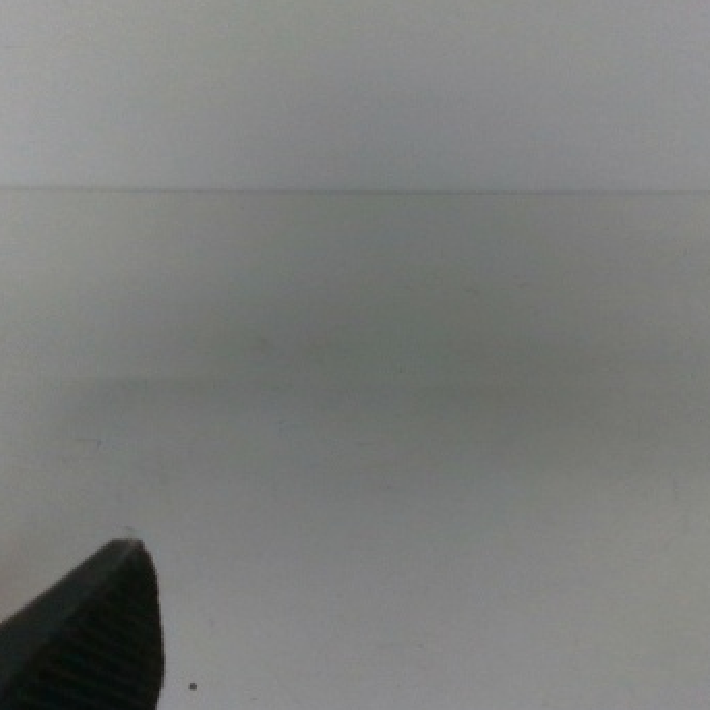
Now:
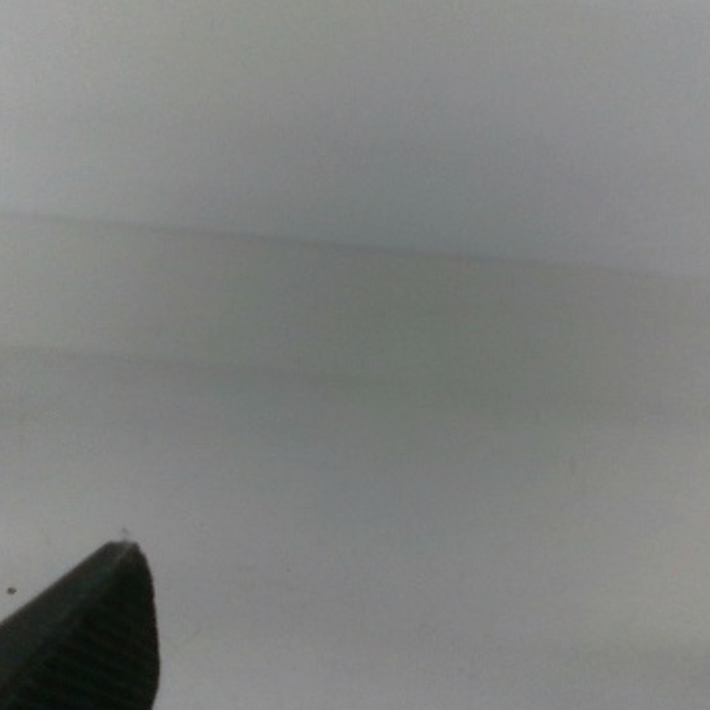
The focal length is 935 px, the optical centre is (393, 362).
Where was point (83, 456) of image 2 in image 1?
[220, 519]
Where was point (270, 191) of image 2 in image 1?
[343, 140]
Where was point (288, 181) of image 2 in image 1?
[361, 129]
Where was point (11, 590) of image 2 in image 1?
[188, 682]
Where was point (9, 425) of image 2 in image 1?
[149, 488]
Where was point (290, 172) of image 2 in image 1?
[362, 122]
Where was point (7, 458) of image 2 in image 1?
[156, 529]
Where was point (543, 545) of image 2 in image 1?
[640, 583]
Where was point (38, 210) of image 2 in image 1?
[118, 177]
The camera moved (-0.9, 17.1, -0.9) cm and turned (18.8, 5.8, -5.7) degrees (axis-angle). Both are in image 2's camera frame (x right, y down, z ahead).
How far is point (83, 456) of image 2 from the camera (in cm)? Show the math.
Same point in image 1: (220, 519)
Lens distortion: small
Without the rotation = (220, 519) rotated by (-18.8, -5.8, 5.7) degrees = (58, 848)
Parallax in y = 848 - 456 = 392 px
Pixels from centre = 848 - 362 = 486 px
Depth = (focal length * move down - pixels from centre * move ahead) / parallax = (935 * 17.1 - 486 * (-0.9)) / 392 = (15988.5 - (-437.4)) / 392 = 16425.9 / 392 = 41.9 cm
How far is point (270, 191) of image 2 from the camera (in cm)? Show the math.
Same point in image 1: (343, 140)
Lens distortion: small
Without the rotation = (343, 140) rotated by (-18.8, -5.8, 5.7) degrees = (256, 442)
Parallax in y = 442 - 191 = 251 px
Pixels from centre = 442 - 362 = 80 px
Depth = (focal length * move down - pixels from centre * move ahead) / parallax = (935 * 17.1 - 80 * (-0.9)) / 251 = (15988.5 - (-72)) / 251 = 16060.5 / 251 = 64.0 cm
